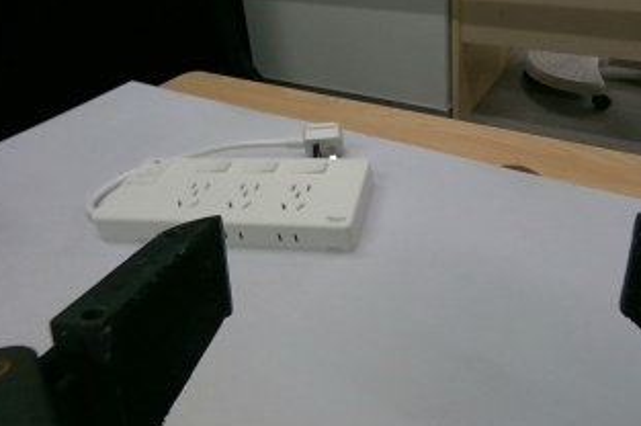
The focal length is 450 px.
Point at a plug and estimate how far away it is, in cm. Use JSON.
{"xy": [322, 134], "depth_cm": 40.2}
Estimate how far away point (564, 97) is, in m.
1.791
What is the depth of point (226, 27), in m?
1.417
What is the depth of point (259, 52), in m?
1.930
